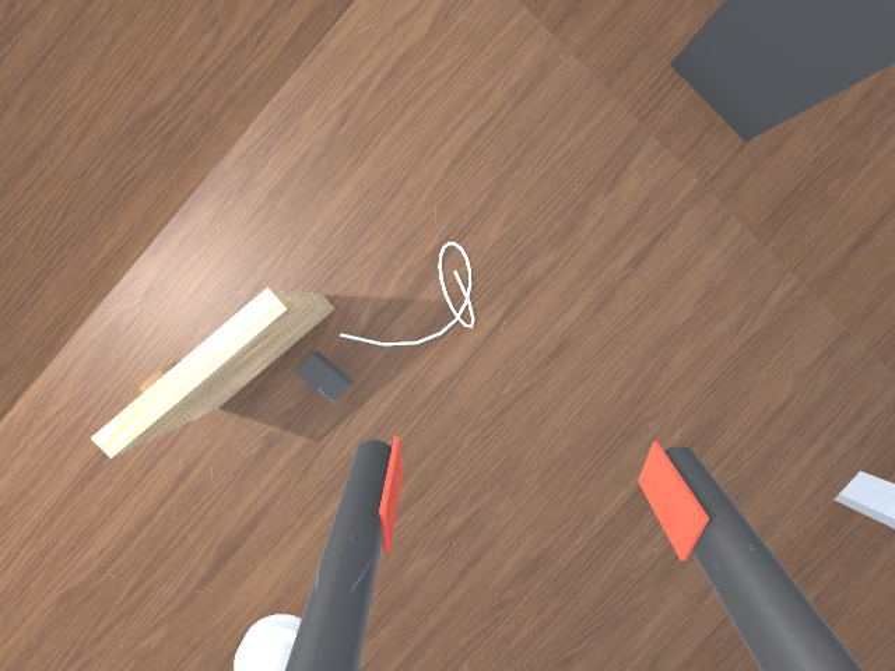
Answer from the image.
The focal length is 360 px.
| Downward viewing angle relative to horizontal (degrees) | 85 |
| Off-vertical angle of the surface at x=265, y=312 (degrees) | 90 |
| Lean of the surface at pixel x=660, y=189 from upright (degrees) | 90 |
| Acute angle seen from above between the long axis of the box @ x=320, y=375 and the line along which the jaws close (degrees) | 40 |
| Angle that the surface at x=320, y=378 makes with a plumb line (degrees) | 90 |
